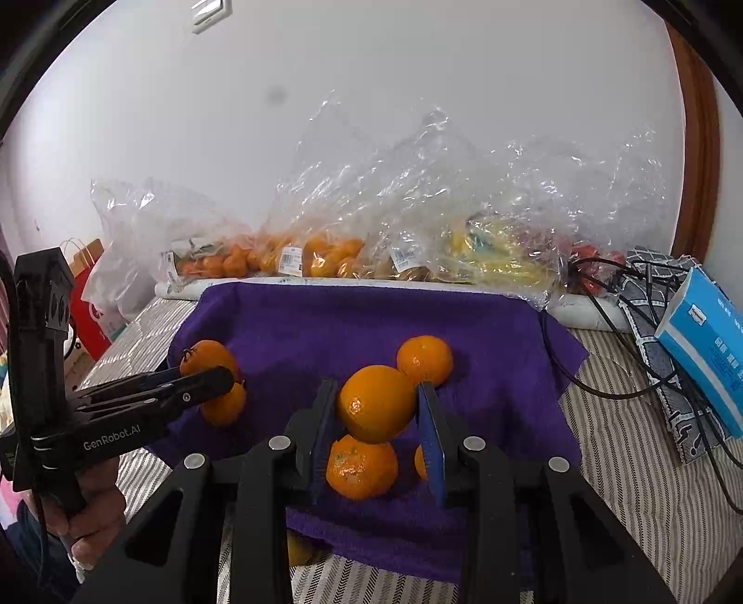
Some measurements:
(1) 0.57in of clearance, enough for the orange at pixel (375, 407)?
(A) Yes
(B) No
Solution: B
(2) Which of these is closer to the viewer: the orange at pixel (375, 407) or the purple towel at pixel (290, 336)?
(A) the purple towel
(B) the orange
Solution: B
